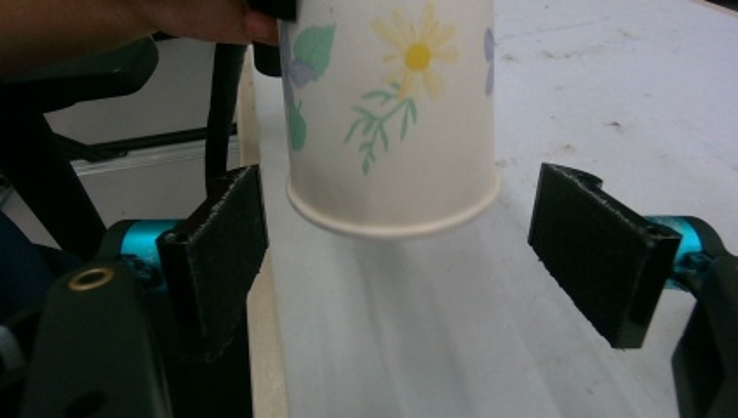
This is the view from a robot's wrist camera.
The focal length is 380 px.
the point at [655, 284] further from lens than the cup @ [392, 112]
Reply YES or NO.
NO

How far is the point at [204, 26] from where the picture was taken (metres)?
about 0.204 metres

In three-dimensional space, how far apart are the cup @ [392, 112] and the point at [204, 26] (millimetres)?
about 155 millimetres

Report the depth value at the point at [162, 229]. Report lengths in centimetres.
about 8.2 centimetres

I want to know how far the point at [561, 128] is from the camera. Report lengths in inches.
about 11.0 inches

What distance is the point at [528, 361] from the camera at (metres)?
about 0.164 metres

